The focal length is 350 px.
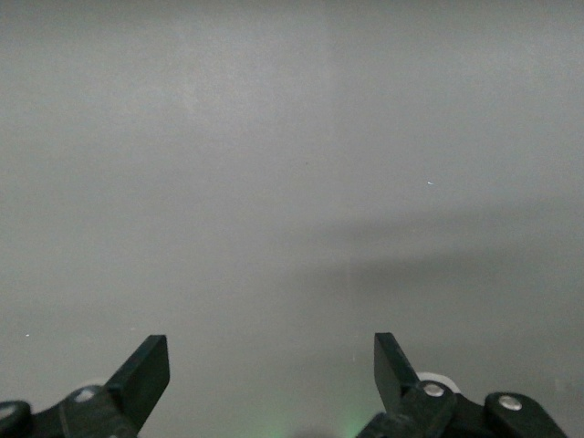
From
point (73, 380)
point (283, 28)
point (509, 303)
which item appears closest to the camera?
point (283, 28)

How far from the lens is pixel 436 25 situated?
1.632ft

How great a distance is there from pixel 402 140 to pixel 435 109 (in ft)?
0.21

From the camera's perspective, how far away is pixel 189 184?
551 millimetres

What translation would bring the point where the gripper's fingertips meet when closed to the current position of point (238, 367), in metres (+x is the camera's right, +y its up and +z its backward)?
(-0.089, -0.192, -0.456)

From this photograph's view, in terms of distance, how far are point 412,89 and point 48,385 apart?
0.80m

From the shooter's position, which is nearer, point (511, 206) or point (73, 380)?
point (511, 206)

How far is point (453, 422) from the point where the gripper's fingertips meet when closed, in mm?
86

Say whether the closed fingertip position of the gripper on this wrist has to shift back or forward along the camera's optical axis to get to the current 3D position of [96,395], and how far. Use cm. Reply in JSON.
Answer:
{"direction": "back", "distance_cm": 5.9}

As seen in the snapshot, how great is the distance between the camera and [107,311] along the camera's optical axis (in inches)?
23.65

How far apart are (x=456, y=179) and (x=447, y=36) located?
0.678 ft

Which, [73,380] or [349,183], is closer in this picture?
[349,183]

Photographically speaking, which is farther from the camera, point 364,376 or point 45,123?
point 364,376

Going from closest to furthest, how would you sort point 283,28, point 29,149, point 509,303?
1. point 283,28
2. point 29,149
3. point 509,303

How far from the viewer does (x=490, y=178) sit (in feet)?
1.78

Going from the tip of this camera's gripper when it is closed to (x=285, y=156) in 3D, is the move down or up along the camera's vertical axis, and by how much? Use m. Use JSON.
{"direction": "up", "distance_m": 0.164}

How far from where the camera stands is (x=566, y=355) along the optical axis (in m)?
0.61

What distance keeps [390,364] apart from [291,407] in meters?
0.59

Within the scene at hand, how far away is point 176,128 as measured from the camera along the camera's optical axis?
0.53 metres

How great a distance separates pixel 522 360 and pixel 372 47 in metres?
0.58

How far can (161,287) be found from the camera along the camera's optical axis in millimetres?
590

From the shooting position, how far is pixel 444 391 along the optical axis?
0.10m

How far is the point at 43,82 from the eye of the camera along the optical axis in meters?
0.52

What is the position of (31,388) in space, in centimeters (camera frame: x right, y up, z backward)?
(-47.7, -29.9, -63.5)

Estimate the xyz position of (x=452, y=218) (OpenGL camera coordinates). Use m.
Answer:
(0.249, 0.007, -0.558)

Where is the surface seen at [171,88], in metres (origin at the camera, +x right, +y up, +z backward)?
(-0.183, 0.198, -0.520)

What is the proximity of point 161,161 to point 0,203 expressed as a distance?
10.71 inches
